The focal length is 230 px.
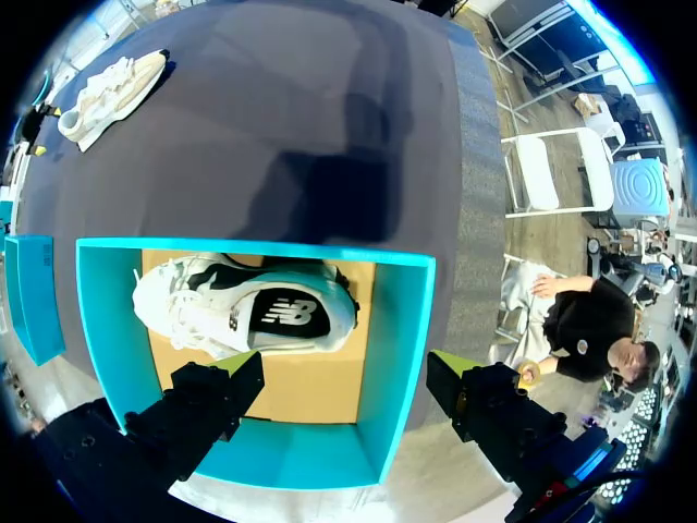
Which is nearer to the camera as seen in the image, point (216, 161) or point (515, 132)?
point (216, 161)

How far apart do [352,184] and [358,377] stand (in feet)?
0.92

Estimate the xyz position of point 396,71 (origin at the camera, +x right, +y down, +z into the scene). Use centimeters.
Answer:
(8.6, -33.8, 28.5)

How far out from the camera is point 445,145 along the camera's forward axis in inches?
12.29

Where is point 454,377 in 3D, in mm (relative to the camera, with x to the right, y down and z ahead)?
(44, 45, 78)

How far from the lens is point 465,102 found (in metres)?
0.31

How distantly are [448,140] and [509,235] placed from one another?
4.227 ft

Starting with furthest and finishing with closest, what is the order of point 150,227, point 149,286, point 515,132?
point 515,132 > point 150,227 > point 149,286

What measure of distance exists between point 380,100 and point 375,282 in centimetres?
27.9

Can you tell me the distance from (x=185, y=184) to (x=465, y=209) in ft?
1.41

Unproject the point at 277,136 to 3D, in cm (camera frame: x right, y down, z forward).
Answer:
(-9.6, -17.8, 27.0)

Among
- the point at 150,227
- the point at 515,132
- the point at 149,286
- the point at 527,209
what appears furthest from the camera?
the point at 515,132

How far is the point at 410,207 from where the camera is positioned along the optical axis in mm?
312

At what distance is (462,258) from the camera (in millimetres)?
336

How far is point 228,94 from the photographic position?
246 mm

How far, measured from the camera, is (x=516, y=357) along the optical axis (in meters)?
0.74

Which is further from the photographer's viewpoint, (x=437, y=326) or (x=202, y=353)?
(x=437, y=326)

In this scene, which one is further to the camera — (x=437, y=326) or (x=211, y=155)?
(x=437, y=326)

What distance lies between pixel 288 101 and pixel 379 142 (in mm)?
149

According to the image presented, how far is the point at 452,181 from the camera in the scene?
320 mm

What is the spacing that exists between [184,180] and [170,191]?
2.9 cm

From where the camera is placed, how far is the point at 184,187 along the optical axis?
254 millimetres

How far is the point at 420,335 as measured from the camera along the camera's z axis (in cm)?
18.0
